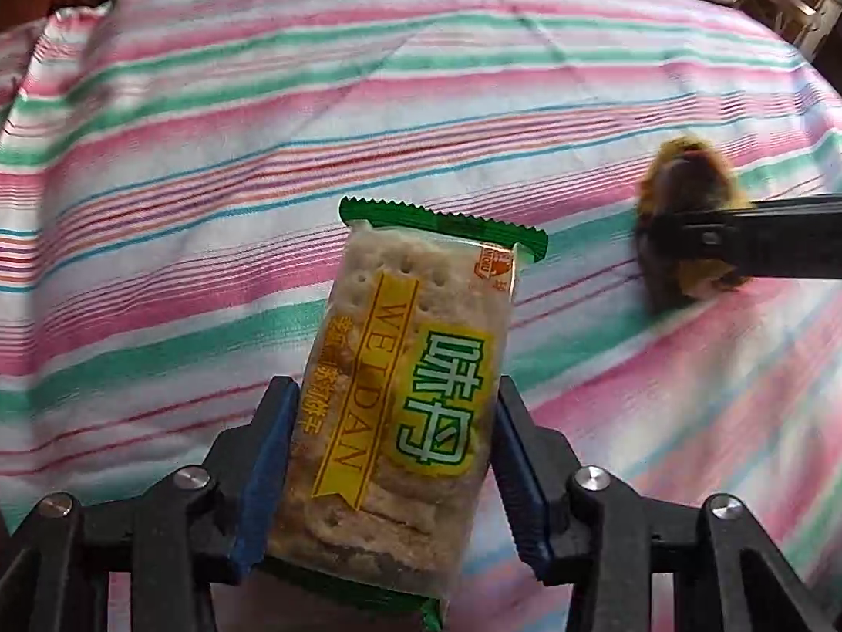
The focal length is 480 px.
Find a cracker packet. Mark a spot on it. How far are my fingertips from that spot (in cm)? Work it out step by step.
Where the fingertips would meet: pixel (388, 386), depth ≈ 13.1 cm
Cracker packet: pixel (389, 451), depth ≈ 9.8 cm
Ahead = object depth − fingertip depth = 9.8 − 13.1 = -3.3 cm
Right of the fingertips ≈ 0.0 cm
Down from the fingertips ≈ 0.6 cm
Distance = √(ahead² + right² + down²) = √((-3.3)² + 0.0² + 0.6²) = 3.4 cm
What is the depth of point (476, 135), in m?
0.23
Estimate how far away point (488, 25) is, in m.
0.30
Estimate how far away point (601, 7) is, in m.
0.36
